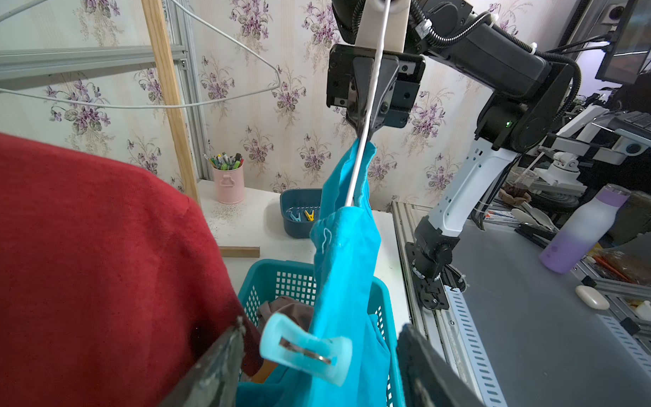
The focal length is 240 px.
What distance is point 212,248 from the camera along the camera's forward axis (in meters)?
0.16

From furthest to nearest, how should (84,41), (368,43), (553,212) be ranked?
(553,212), (84,41), (368,43)

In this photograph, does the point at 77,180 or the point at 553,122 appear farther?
the point at 553,122

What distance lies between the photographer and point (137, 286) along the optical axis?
0.417ft

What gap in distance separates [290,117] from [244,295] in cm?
57.7

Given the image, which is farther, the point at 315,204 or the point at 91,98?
the point at 315,204

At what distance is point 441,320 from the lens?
525mm

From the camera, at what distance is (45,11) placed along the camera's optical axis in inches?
15.99

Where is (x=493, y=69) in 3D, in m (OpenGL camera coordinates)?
(0.232, 0.173, -0.332)

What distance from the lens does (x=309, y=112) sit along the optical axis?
783 mm

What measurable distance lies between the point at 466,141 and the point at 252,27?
0.73 meters

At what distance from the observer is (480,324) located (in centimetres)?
53.1

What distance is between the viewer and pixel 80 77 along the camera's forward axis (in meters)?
0.47

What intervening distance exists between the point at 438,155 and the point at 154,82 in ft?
2.90

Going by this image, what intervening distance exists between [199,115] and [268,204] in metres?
0.38

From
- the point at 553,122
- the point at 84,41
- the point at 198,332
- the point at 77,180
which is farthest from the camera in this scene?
the point at 84,41

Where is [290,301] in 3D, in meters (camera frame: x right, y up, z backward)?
(-0.067, -0.173, -0.453)

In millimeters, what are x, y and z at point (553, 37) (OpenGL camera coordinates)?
(578, 394, -610)

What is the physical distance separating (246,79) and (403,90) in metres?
0.66

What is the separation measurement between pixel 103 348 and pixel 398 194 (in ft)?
2.84

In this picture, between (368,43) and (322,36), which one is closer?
(368,43)

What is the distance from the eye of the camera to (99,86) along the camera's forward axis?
0.51 m

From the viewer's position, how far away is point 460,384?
2.57 inches
